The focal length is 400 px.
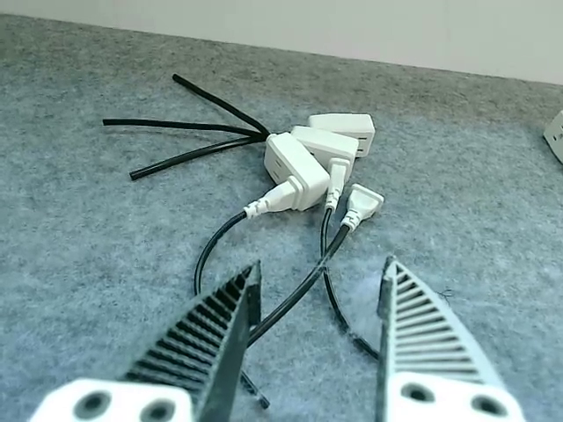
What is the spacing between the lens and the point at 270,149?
260mm

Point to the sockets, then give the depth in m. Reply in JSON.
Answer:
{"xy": [318, 149], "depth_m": 0.264}

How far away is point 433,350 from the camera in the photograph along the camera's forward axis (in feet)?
0.28

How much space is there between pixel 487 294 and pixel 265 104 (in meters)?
0.22

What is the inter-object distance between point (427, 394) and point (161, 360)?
0.06m

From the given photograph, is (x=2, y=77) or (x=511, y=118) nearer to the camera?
(x=2, y=77)

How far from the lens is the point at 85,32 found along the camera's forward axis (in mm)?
375

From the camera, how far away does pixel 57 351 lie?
0.586ft

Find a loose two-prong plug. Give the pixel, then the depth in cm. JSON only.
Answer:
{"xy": [364, 200], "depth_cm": 25.9}

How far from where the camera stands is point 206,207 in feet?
0.82

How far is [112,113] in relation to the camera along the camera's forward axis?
299mm

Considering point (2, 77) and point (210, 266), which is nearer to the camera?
point (210, 266)

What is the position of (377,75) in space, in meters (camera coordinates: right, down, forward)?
(0.098, -0.139, 0.406)

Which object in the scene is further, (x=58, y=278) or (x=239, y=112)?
(x=239, y=112)

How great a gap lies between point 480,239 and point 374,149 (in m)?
0.10

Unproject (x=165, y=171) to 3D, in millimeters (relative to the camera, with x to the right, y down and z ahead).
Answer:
(-78, -27, 266)

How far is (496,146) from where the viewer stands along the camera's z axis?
0.35 meters

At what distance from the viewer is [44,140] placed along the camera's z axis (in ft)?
0.88

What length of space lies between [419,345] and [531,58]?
47.1 centimetres
